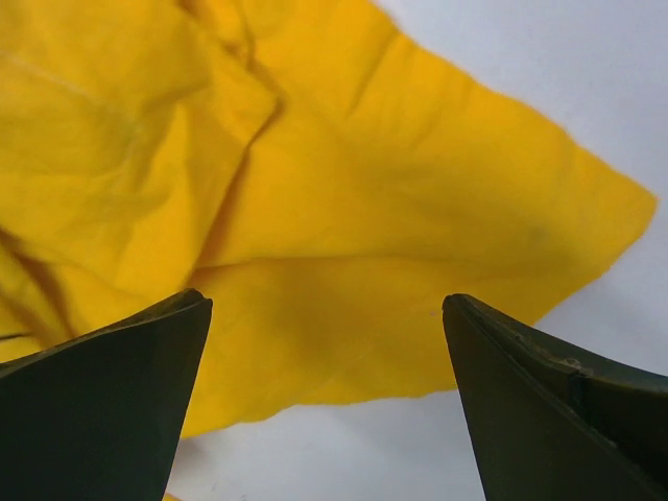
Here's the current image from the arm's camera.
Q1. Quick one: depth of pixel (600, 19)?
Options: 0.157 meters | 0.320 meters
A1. 0.157 meters

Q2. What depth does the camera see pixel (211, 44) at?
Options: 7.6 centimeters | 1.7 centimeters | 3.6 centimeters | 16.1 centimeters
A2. 16.1 centimeters

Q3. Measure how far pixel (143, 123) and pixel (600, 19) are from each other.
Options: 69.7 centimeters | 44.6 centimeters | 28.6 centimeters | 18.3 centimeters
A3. 18.3 centimeters

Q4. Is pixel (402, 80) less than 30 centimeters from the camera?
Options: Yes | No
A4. Yes

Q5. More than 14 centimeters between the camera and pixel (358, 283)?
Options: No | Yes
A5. Yes

